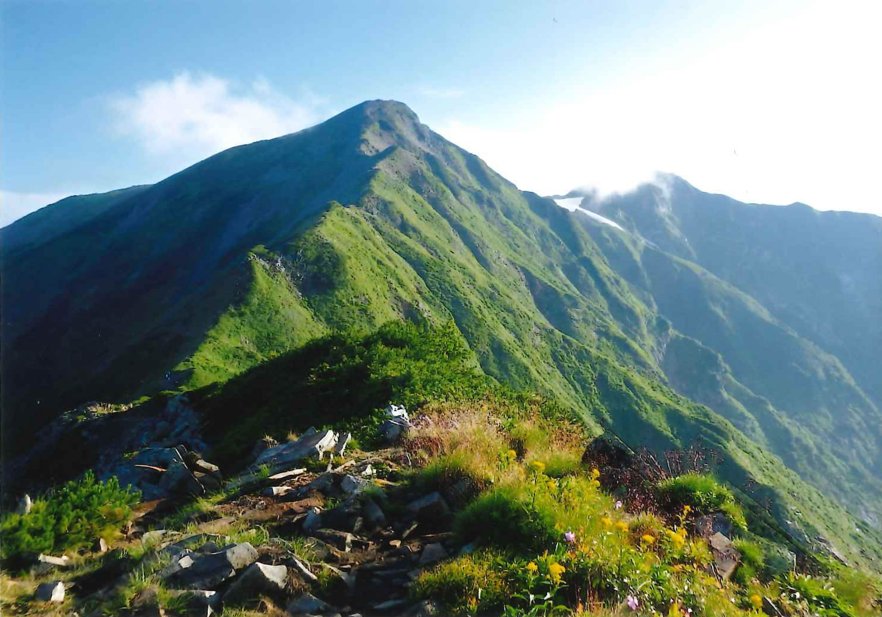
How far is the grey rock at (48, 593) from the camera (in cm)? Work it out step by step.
Edge pixels: (35, 591), (65, 591)
Physical span ≈ 30.2 cm
Apparent span = 65 − 35 = 30 px
Focal length ≈ 520 px
Depth = focal length × physical span / apparent span = 520 × 30.2 / 30 = 523.5 cm
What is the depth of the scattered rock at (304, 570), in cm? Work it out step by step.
Edge pixels: (287, 555), (316, 582)
Physical span ≈ 43.1 cm
Apparent span = √((316 − 287)² + (582 − 555)²) = 40 px
Depth = focal length × physical span / apparent span = 520 × 43.1 / 40 = 560.3 cm
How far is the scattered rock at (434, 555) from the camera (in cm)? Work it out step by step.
Edge pixels: (420, 555), (447, 555)
Physical span ≈ 32.1 cm
Apparent span = 447 − 420 = 27 px
Depth = focal length × physical span / apparent span = 520 × 32.1 / 27 = 618.2 cm
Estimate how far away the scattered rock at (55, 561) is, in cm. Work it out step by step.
Edge pixels: (37, 559), (70, 561)
Physical span ≈ 36.3 cm
Apparent span = √((70 − 37)² + (561 − 559)²) = 33 px
Depth = focal length × physical span / apparent span = 520 × 36.3 / 33 = 572.0 cm
